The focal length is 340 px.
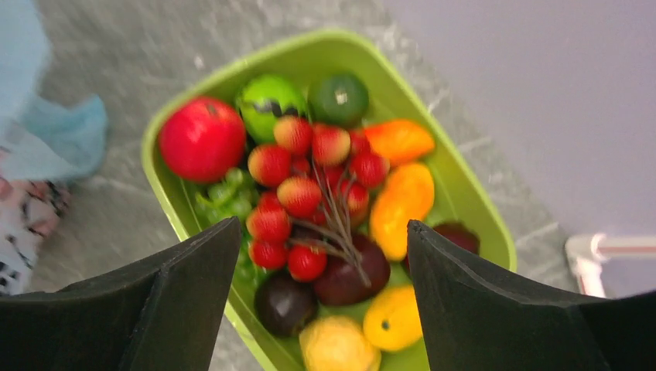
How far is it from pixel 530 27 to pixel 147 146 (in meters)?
0.40

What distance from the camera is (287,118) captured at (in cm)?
32.9

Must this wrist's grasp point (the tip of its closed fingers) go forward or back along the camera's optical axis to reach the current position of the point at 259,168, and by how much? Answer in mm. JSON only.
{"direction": "forward", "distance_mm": 152}

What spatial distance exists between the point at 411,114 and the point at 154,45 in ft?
1.07

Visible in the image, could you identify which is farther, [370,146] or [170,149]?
[370,146]

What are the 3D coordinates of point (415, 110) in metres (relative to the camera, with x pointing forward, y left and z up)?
(0.377, -0.092, 0.082)

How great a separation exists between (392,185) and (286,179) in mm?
131

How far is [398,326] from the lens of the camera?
296 mm

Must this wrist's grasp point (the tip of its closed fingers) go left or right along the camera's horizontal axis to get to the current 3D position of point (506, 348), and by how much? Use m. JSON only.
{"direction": "right", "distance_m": 0.038}

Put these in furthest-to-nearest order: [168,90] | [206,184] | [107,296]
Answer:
1. [168,90]
2. [206,184]
3. [107,296]

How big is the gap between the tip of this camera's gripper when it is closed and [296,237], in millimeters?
171

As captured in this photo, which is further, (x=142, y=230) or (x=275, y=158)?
(x=142, y=230)

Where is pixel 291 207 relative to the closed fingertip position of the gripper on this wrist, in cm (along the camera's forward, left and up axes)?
(14.6, 3.2, -0.2)

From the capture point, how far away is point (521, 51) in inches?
14.51

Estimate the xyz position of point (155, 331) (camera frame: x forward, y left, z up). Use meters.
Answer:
(0.081, 0.043, -0.036)

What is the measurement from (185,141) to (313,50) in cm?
17.7

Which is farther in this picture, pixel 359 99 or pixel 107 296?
pixel 359 99

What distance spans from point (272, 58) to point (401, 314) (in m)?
0.29

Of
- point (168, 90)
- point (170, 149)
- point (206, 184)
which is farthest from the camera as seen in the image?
point (168, 90)

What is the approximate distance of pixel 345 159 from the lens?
33.7 cm

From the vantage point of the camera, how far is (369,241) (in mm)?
349

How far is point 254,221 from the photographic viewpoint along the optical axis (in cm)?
29.2

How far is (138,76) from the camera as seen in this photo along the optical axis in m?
0.40

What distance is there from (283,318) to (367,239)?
0.371 ft

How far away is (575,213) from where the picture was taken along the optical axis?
43.0cm

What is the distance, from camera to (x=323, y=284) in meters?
0.33

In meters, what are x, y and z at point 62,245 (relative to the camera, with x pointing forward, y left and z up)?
(0.346, 0.284, -0.064)
